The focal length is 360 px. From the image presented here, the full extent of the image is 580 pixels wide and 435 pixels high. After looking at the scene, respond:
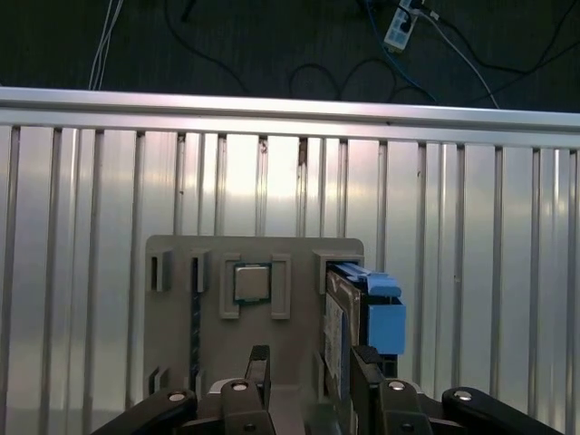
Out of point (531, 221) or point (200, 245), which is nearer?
point (200, 245)

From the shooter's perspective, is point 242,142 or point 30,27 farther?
point 30,27

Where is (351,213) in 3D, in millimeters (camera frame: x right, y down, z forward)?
(62, -9, 356)

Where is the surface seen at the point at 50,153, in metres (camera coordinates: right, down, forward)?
(-0.232, -0.067, 0.346)

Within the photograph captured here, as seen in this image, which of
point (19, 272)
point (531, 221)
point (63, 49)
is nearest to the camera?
point (19, 272)

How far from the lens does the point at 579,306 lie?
0.361 meters

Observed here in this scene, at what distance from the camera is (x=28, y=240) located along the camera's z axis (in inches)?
13.47

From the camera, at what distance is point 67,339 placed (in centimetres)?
34.3

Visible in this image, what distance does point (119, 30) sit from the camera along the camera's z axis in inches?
47.38

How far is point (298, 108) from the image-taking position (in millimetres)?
356

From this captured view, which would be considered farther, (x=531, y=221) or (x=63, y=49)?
(x=63, y=49)

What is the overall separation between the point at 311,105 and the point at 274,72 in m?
0.943

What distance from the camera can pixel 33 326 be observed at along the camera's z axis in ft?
1.114

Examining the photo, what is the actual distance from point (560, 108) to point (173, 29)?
137.2cm

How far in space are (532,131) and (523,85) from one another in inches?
43.97

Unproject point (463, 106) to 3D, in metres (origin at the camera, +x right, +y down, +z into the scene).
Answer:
(0.608, -0.404, 1.238)

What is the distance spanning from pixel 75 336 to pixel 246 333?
164 mm

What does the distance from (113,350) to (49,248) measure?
117 millimetres

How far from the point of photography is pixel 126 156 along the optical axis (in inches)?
13.80

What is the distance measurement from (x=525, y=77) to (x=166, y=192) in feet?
4.573

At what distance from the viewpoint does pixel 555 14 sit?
125.9cm

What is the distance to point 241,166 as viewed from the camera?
13.94 inches

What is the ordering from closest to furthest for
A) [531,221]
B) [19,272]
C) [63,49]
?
[19,272], [531,221], [63,49]
